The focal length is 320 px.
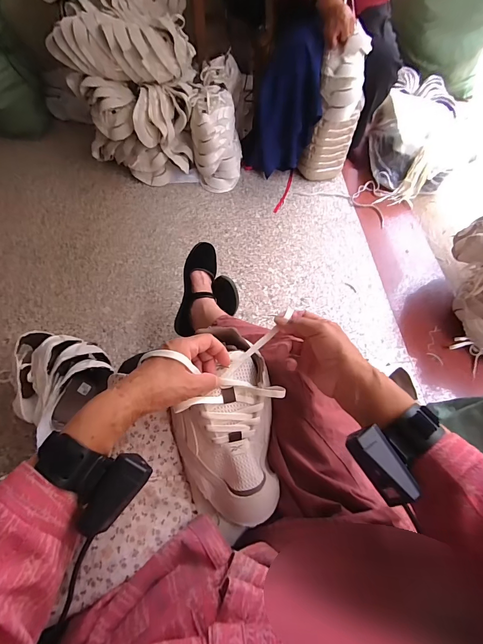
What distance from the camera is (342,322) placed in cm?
94.0

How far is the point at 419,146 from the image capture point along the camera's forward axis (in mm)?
1141

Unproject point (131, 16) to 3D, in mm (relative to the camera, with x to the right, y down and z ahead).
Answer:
(-390, -1081, 1137)

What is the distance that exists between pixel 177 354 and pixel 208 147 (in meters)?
1.047

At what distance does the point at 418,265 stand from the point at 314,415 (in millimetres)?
905

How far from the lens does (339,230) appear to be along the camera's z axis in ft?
3.760

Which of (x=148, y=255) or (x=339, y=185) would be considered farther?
(x=339, y=185)

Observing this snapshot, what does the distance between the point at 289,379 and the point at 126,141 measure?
1.126m

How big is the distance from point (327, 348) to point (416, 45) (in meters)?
1.978

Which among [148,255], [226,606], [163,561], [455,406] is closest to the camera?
[226,606]

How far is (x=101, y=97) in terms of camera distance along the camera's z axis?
3.478 feet

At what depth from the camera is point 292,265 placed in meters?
1.065

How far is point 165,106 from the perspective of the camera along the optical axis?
1.126 meters

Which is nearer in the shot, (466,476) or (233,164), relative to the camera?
(466,476)

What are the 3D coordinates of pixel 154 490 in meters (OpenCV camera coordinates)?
(-0.102, 0.198, 0.377)

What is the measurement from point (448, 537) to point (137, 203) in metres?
1.240

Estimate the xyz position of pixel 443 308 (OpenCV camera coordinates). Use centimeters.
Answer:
(62.4, -4.1, 99.3)

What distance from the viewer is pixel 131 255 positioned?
106.7cm

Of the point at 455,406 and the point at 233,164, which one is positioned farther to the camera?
the point at 233,164

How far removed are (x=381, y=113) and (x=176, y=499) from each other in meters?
1.565

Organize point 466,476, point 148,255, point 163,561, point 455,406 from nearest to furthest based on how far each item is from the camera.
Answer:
1. point 466,476
2. point 163,561
3. point 455,406
4. point 148,255

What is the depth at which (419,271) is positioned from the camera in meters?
1.081

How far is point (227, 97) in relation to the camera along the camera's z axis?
3.681 ft
